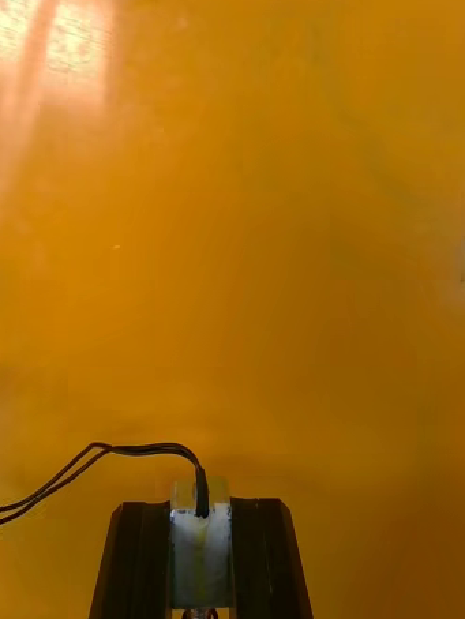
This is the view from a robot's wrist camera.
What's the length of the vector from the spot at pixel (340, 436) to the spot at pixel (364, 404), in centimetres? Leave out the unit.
0.9

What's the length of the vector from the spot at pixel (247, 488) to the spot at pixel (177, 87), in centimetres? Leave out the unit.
8.9

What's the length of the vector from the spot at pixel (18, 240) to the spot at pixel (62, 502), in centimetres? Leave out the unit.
6.1

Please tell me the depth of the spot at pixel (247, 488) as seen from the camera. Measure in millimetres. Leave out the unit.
127

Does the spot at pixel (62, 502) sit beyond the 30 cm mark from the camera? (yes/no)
no

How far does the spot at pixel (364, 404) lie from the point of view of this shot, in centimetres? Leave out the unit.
12.3

